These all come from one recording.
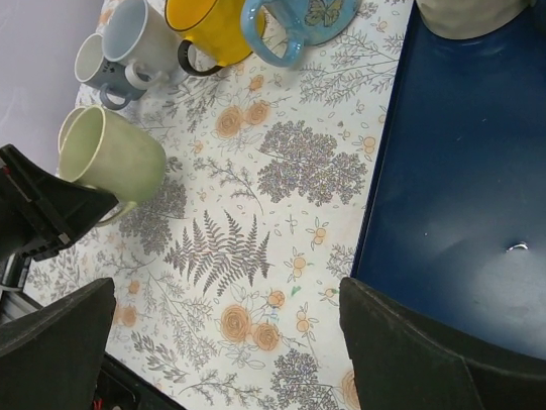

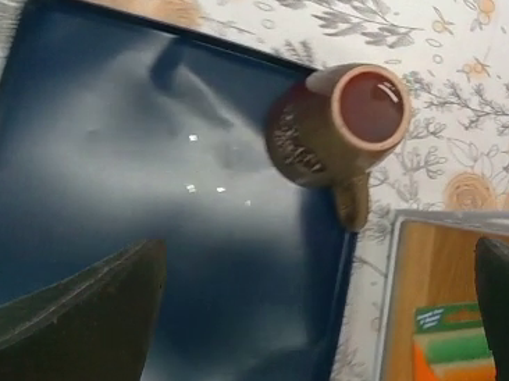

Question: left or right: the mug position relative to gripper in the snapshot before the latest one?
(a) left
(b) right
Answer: a

